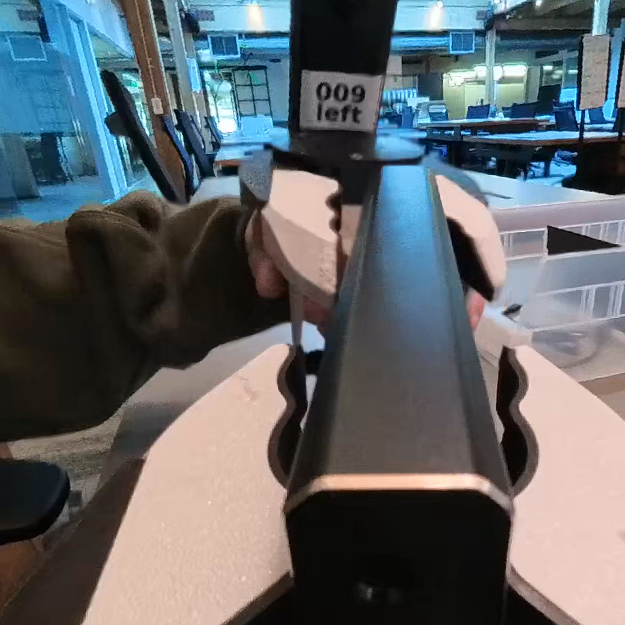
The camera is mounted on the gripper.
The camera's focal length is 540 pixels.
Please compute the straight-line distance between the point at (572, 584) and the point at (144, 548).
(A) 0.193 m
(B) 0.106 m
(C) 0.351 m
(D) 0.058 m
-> (D) 0.058 m
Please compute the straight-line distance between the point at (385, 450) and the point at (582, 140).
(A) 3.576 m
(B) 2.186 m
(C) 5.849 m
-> (A) 3.576 m
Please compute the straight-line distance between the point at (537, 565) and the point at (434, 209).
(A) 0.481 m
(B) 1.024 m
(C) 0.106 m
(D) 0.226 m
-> (C) 0.106 m
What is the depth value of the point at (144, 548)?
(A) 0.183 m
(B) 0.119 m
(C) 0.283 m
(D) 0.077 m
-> (D) 0.077 m
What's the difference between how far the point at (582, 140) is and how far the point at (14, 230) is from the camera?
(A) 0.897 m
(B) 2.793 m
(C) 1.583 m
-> (B) 2.793 m
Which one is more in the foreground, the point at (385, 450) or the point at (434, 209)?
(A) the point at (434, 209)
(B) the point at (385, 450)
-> (B) the point at (385, 450)
